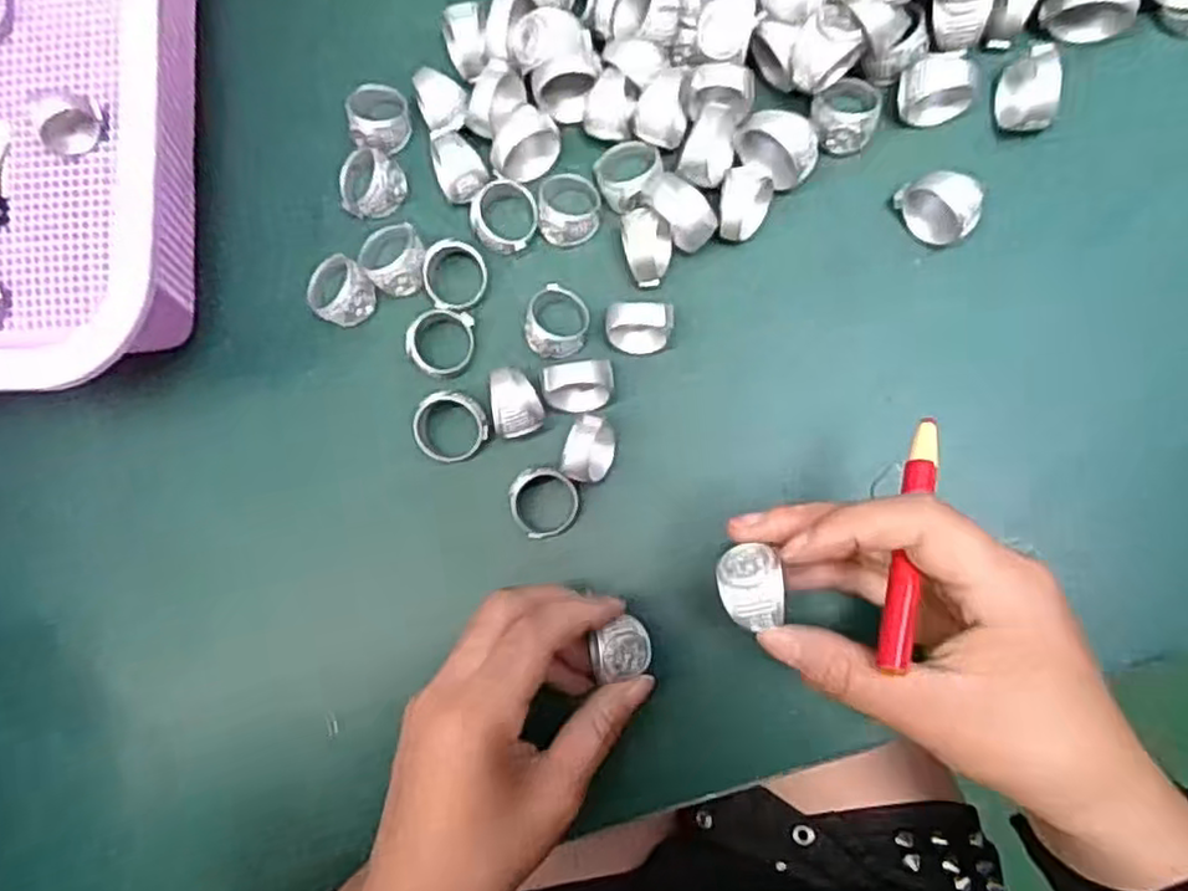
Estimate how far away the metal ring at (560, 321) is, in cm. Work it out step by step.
Opposite edges: (556, 284), (556, 359)
Actual size ~ 2.9 cm
Size in the image = 359 - 284 = 75 px
Focal length ~ 830 px
Depth = focal length * actual size / size in the image = 830 * 2.9 / 75 = 32.1 cm
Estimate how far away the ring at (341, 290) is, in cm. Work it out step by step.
Opposite edges: (341, 254), (341, 327)
Actual size ~ 3.0 cm
Size in the image = 327 - 254 = 73 px
Depth = focal length * actual size / size in the image = 830 * 3.0 / 73 = 34.1 cm
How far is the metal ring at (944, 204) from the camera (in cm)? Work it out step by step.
Opposite edges: (892, 206), (983, 206)
Actual size ~ 3.2 cm
Size in the image = 983 - 892 = 91 px
Depth = focal length * actual size / size in the image = 830 * 3.2 / 91 = 29.2 cm
